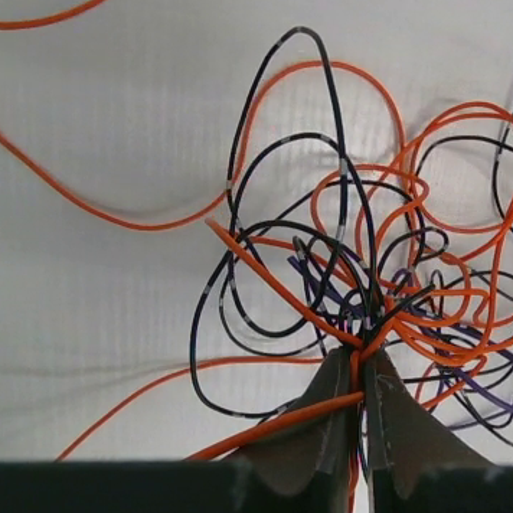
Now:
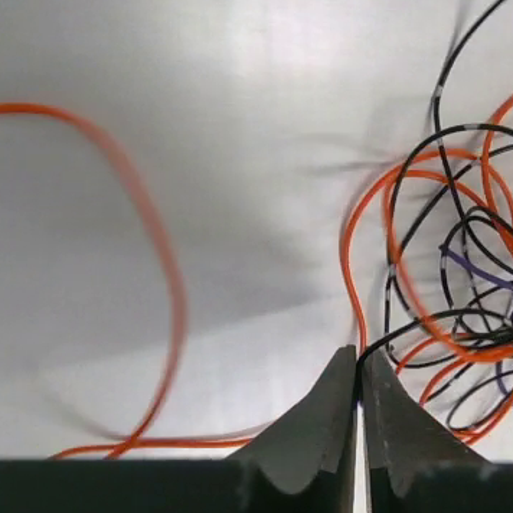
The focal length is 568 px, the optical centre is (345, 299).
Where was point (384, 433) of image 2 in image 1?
on the gripper
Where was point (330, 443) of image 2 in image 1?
on the gripper
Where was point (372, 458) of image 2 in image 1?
on the gripper
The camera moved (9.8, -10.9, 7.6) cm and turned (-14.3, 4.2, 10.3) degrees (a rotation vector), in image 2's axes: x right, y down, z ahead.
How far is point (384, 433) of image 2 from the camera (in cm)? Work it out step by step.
Match in image 1: it moves with the camera, so can't triangulate
Estimated depth ≈ 8.9 cm
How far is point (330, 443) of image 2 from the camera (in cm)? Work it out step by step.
Match in image 1: it moves with the camera, so can't triangulate
Estimated depth ≈ 8.5 cm
